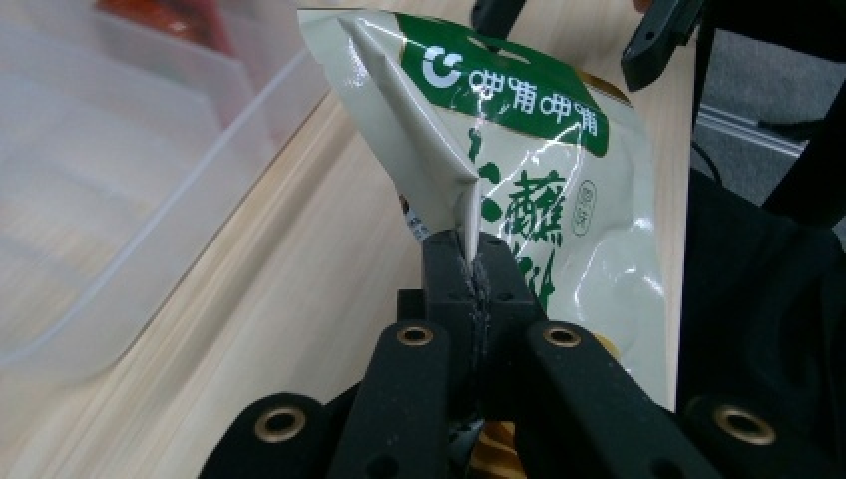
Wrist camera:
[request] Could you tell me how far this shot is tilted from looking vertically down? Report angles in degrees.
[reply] 31 degrees
